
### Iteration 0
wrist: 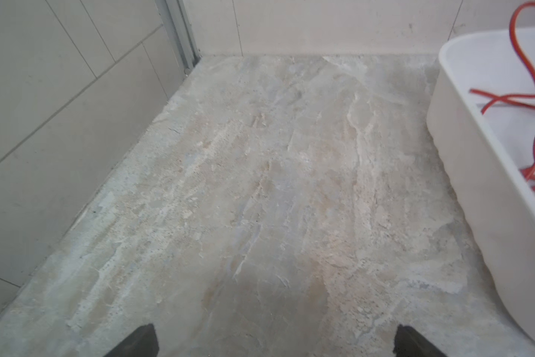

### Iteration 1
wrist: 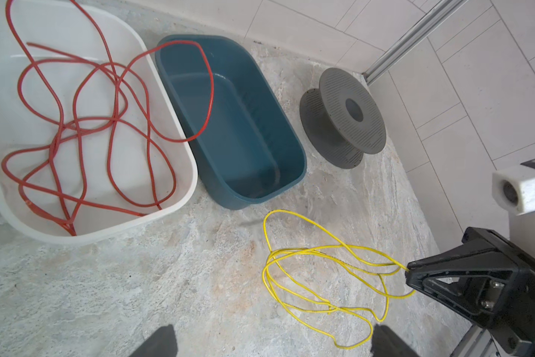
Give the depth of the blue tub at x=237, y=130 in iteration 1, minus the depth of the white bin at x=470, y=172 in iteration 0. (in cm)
26.1 cm.
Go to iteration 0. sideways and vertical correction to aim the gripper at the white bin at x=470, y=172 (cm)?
13.2 cm to the right and 2.6 cm up.
